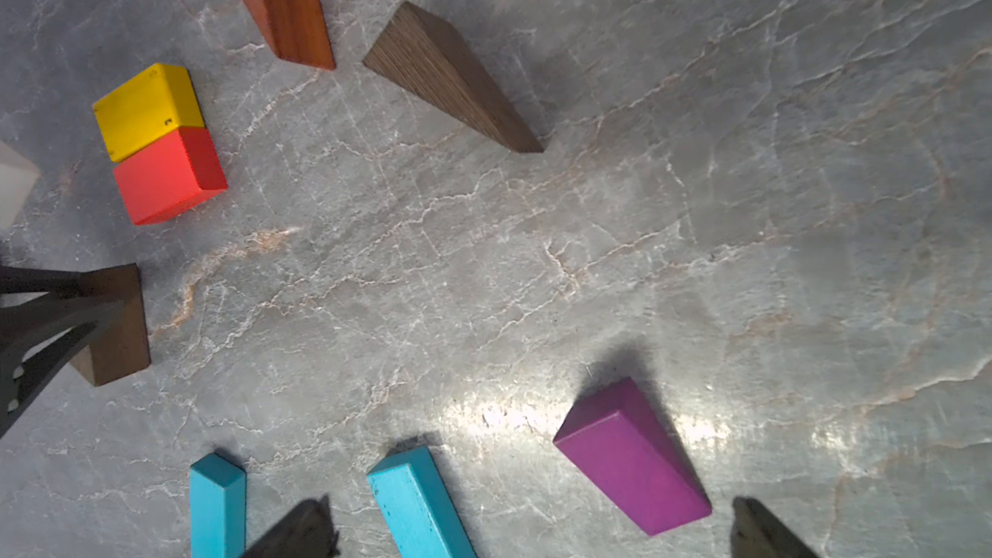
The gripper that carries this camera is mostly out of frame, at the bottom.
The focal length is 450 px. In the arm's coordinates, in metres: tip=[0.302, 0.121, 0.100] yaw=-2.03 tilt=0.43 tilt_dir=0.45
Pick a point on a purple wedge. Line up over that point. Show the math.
Purple wedge: at (633, 459)
Spot straight below the gripper: (604, 363)
Offset right in the picture: about 0.016 m
Offset up in the picture: about -0.025 m
Picture right, in the arm's axes = (cos(yaw), sin(yaw)) = (cos(-2.03), sin(-2.03)) = (-0.443, -0.896)
Picture up, in the arm's axes = (-sin(yaw), cos(yaw)) = (0.896, -0.443)
Move = offset right * picture right + offset up * picture up = 0.016 * (-0.443, -0.896) + (-0.025) * (0.896, -0.443) = (-0.029, -0.003) m
Goal = tip + move = (0.302, 0.121) + (-0.029, -0.003) = (0.273, 0.118) m
Distance to move = sqrt((-0.029)^2 + (-0.003)^2) = 0.029 m
Lined up already (within 0.02 m)? 0.029 >= 0.02, so no
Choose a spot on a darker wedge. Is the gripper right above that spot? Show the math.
Darker wedge: at (454, 81)
Spot straight below the gripper: (604, 363)
Offset right in the picture: about -0.047 m
Offset up in the picture: about 0.096 m
Picture right, in the arm's axes = (cos(yaw), sin(yaw)) = (cos(-2.03), sin(-2.03)) = (-0.443, -0.896)
Picture up, in the arm's axes = (-sin(yaw), cos(yaw)) = (0.896, -0.443)
Move = offset right * picture right + offset up * picture up = -0.047 * (-0.443, -0.896) + 0.096 * (0.896, -0.443) = (0.107, 0.000) m
Goal = tip + move = (0.302, 0.121) + (0.107, 0.000) = (0.409, 0.121) m
Distance to move = sqrt(0.107^2 + 0.000^2) = 0.107 m
Lined up (within 0.02 m)? 0.107 >= 0.02, so no
